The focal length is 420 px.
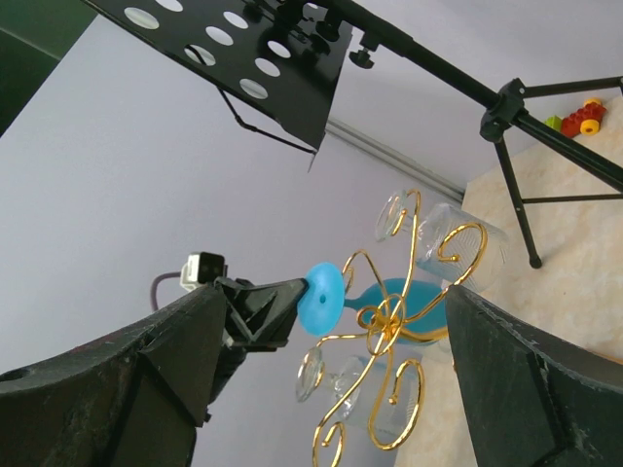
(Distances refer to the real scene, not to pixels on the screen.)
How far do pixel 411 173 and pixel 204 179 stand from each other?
496mm

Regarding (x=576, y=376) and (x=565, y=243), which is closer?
(x=576, y=376)

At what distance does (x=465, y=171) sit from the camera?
99.7 centimetres

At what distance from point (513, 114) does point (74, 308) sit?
2.524ft

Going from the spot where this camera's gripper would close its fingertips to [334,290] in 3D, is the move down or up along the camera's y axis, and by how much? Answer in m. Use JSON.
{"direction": "down", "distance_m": 0.034}

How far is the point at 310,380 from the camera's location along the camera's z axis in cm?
40.9

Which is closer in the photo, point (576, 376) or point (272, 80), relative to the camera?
point (576, 376)

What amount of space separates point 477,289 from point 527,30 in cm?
44.6

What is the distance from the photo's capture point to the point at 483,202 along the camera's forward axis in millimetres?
923

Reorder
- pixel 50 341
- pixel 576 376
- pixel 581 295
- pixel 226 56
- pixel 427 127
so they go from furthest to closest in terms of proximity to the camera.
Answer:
pixel 427 127, pixel 50 341, pixel 581 295, pixel 226 56, pixel 576 376

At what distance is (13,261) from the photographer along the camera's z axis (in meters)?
0.77

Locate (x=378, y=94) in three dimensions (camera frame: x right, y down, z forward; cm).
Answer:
(14.2, -29.4, 88.7)

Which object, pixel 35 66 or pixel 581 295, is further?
pixel 35 66

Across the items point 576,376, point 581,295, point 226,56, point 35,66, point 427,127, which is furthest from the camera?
point 35,66

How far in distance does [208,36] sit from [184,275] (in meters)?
0.30

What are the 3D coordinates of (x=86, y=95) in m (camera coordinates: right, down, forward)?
(-0.454, -0.278, 0.881)

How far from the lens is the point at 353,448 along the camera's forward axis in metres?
0.84

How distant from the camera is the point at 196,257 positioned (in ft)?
1.74

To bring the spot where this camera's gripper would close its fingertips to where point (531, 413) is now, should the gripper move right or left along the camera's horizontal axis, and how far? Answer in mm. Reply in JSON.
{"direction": "right", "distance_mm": 36}

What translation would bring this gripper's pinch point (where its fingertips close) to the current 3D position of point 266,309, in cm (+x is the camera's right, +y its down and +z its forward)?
(-5.6, 6.2, 31.6)

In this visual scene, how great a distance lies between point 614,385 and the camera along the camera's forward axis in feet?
0.20

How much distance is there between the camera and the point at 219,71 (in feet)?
0.99

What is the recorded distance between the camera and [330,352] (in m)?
0.88

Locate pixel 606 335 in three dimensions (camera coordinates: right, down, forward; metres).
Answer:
(0.372, 0.128, 0.499)

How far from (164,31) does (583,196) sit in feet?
1.99

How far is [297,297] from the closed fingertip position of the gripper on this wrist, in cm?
30.3

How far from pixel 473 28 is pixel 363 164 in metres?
0.42
